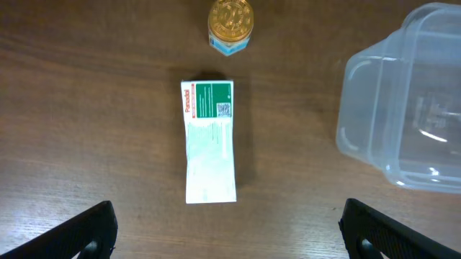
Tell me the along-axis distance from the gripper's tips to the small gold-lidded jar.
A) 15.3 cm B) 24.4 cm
A
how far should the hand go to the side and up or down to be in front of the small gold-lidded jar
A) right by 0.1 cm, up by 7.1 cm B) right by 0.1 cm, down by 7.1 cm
A
